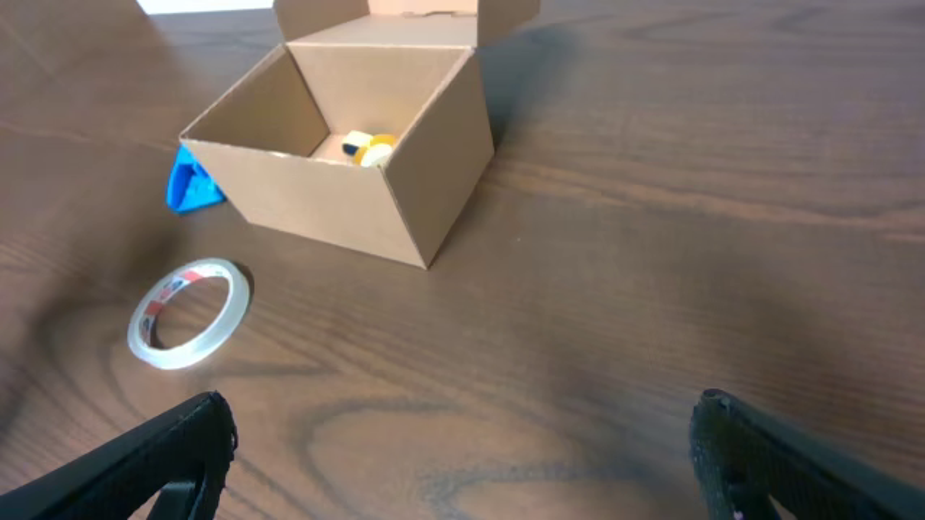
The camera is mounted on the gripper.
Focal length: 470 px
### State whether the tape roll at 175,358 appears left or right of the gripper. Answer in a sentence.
To grasp the tape roll at 175,358, the jaws have to slide left.

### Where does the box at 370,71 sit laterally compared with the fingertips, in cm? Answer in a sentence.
For the fingers to line up with the box, the hand should shift 7.7 centimetres to the left.

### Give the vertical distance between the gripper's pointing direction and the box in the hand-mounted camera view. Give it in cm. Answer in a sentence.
In the wrist view, the vertical jog that puts the tool tip in line with the box is 5.0 centimetres up.

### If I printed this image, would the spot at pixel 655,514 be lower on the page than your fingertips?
Yes.

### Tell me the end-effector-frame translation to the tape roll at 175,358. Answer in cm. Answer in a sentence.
The hand-frame displacement from the fingertips to the tape roll at 175,358 is 20.8 centimetres to the left, 13.7 centimetres down and 20.5 centimetres forward.

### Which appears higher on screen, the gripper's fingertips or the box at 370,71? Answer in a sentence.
The box at 370,71 is higher in the picture.

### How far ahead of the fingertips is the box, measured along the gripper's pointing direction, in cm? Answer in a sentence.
The forward distance from the fingertips along the gripper's axis to the box is 35.7 centimetres.

